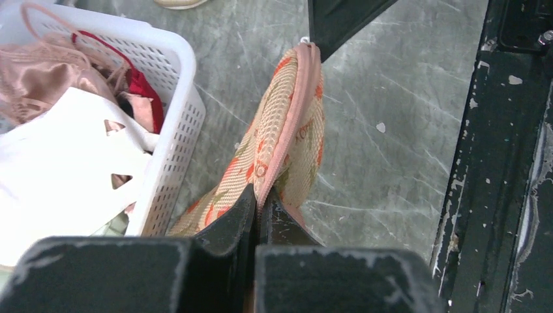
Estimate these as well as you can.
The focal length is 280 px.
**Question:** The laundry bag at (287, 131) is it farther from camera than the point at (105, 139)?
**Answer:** Nope

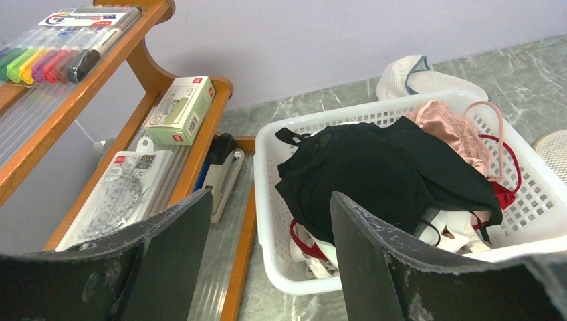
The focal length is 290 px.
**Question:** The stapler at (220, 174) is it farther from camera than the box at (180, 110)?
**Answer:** Yep

